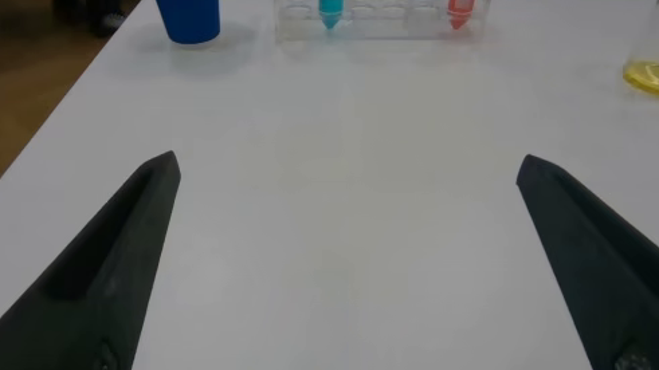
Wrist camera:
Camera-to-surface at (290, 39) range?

50.3 cm

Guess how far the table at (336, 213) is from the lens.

30.5 cm

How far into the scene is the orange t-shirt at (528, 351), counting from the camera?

I'd need a view that shows the orange t-shirt, and this one doesn't.

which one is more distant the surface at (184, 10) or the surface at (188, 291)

the surface at (184, 10)

